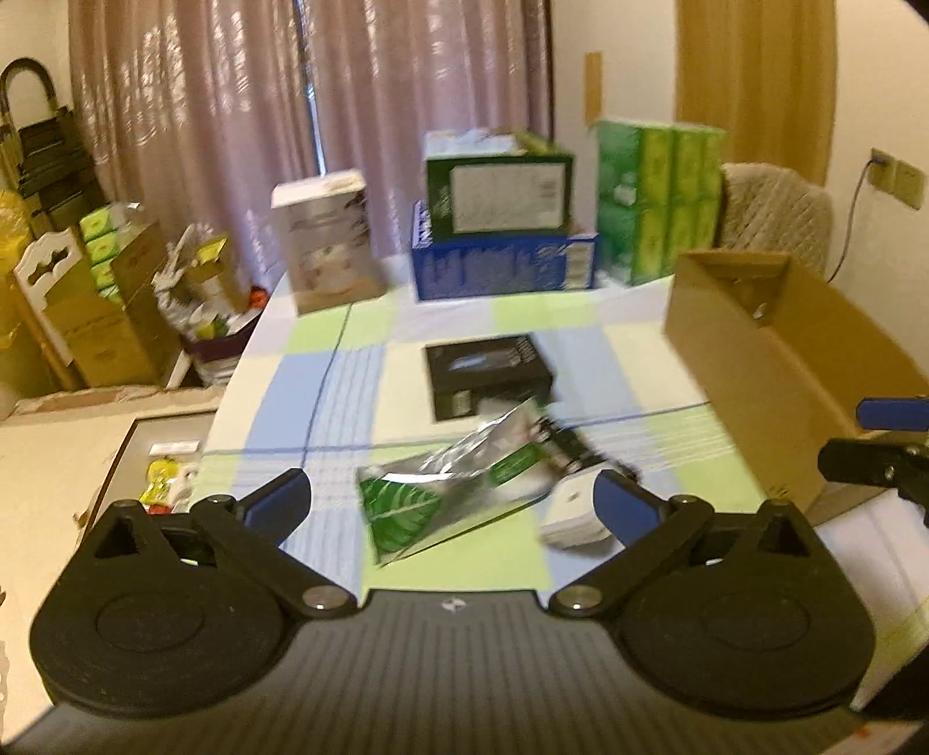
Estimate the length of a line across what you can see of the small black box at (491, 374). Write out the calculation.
Real size ≈ 12.2 cm
Edge pixels: (431, 384), (547, 366)
Apparent size = √((547 - 431)² + (384 - 366)²) = 117 px
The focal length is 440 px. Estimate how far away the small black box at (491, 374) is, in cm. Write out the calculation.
Distance = focal length × real size / apparent size = 440 × 12.2 / 117 = 45.9 cm
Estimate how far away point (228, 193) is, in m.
1.40
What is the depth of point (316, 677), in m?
0.04
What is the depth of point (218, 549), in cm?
7.2
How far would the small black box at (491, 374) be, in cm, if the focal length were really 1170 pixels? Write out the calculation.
Distance = focal length × real size / apparent size = 1170 × 12.2 / 117 = 122.0 cm
